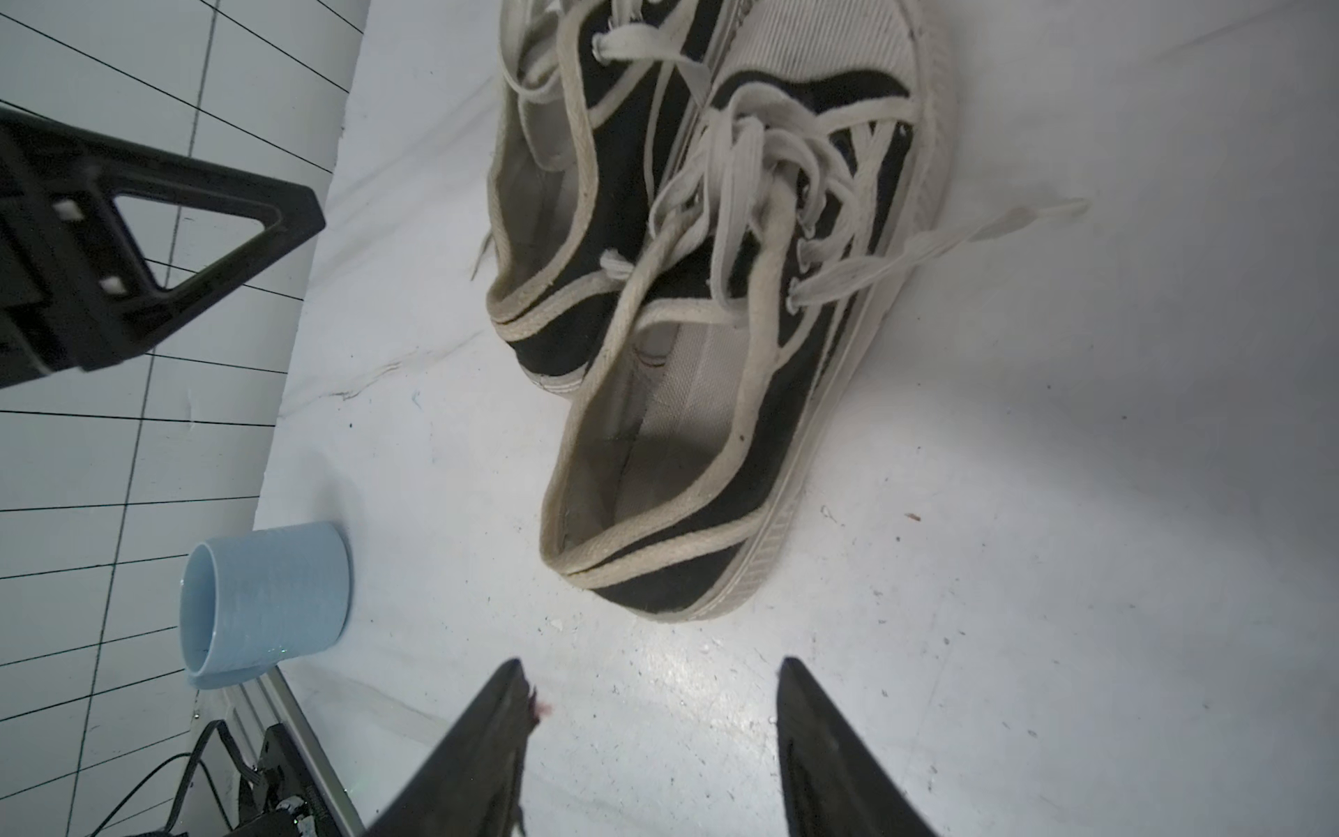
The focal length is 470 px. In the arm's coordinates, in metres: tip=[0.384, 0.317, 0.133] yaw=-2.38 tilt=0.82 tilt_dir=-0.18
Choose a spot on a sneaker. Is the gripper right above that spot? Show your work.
Sneaker: at (797, 204)
Where the gripper would land: (805, 593)
Offset right in the picture ~ 0.020 m
Offset up in the picture ~ 0.120 m
Picture right, in the arm's axes = (cos(yaw), sin(yaw)) = (cos(-2.38), sin(-2.38)) = (-0.724, -0.690)
Picture up, in the arm's axes = (-sin(yaw), cos(yaw)) = (0.690, -0.724)
Move = offset right * picture right + offset up * picture up = 0.020 * (-0.724, -0.690) + 0.120 * (0.690, -0.724) = (0.068, -0.101) m
New position = tip + move = (0.384, 0.317) + (0.068, -0.101) = (0.452, 0.216) m
Length of the move = sqrt(0.068**2 + (-0.101)**2) = 0.122 m
Lined up (within 0.02 m)? 0.122 >= 0.02, so no
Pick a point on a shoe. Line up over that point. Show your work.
Shoe: at (607, 68)
Where the gripper would land: (805, 593)
Offset right in the picture ~ -0.042 m
Offset up in the picture ~ 0.182 m
Picture right, in the arm's axes = (cos(yaw), sin(yaw)) = (cos(-2.38), sin(-2.38)) = (-0.724, -0.690)
Picture up, in the arm's axes = (-sin(yaw), cos(yaw)) = (0.690, -0.724)
Move = offset right * picture right + offset up * picture up = -0.042 * (-0.724, -0.690) + 0.182 * (0.690, -0.724) = (0.156, -0.103) m
New position = tip + move = (0.384, 0.317) + (0.156, -0.103) = (0.540, 0.214) m
Length of the move = sqrt(0.156**2 + (-0.103)**2) = 0.187 m
Lined up before the move (within 0.02 m)? 0.187 >= 0.02, so no
